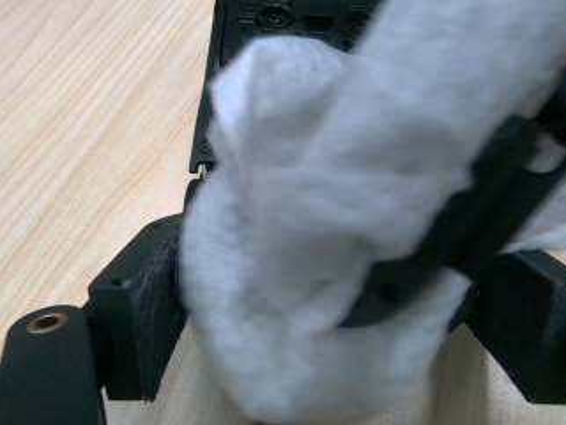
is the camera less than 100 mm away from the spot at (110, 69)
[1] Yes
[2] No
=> 2
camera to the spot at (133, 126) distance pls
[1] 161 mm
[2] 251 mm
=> 1
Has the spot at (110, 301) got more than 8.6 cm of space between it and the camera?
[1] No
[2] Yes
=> 1
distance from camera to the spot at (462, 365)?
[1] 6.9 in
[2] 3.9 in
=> 2
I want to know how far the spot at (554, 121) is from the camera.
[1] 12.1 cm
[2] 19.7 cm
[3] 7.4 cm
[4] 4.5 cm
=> 4
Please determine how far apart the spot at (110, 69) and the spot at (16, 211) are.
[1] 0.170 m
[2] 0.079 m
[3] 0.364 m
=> 2
